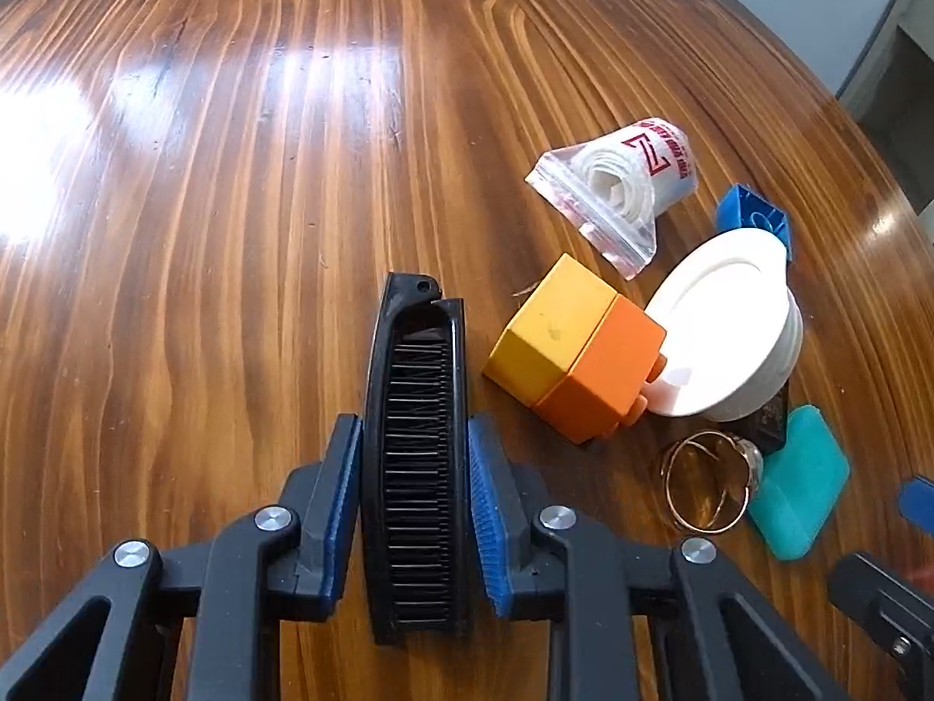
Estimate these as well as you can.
Operator: What's the straight distance from the yellow-orange block @ [555, 323] over to the black comb @ [414, 444]? A rough figure will do. Answer in a sentence.
Robot: The distance from the yellow-orange block @ [555, 323] to the black comb @ [414, 444] is 2 inches.
Operator: 1.5 inches of clearance, enough for the yellow-orange block @ [555, 323]? Answer yes or no.
Robot: yes
Operator: Camera-to-yellow-orange block @ [555, 323] range? A rough figure will do. Answer in a sentence.
Robot: From where the picture was taken, the yellow-orange block @ [555, 323] is about 5 inches away.
